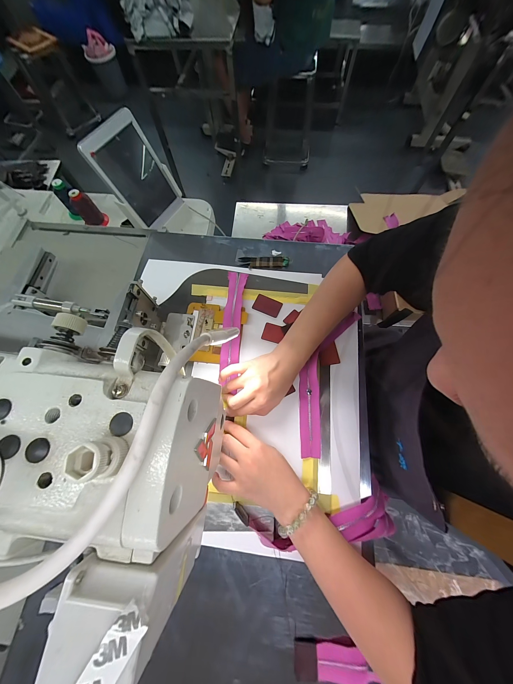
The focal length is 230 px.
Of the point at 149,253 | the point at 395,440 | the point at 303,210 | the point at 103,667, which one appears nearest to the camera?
the point at 103,667

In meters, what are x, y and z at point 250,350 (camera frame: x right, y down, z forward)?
(-0.010, 0.016, 0.417)

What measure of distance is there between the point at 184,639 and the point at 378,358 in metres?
0.513

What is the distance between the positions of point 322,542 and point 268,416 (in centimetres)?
16.5

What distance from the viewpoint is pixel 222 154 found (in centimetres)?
178.5

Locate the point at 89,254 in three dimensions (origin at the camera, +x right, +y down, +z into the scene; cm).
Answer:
(-35.7, -18.8, 49.2)

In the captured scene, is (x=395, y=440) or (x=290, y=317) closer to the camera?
(x=395, y=440)

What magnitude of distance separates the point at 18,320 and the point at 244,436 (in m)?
0.358

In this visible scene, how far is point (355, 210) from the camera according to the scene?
3.085ft

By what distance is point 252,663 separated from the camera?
0.923ft

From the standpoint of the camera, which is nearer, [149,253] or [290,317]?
[290,317]

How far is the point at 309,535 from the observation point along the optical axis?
0.274 meters

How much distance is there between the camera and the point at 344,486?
13.62 inches

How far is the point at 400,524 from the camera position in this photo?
491 mm

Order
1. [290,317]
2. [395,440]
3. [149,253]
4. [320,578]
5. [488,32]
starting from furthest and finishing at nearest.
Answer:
[488,32], [149,253], [290,317], [395,440], [320,578]

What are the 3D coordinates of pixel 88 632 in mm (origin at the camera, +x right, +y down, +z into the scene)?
(-80, 138, 109)

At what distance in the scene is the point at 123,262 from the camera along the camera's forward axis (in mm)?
491

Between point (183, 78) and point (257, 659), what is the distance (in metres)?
1.976

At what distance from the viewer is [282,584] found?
30.6 centimetres

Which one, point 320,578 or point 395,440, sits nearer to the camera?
point 320,578

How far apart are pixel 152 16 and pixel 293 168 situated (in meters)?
1.276

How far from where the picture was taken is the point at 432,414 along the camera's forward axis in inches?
9.49

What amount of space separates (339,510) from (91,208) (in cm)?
89.9
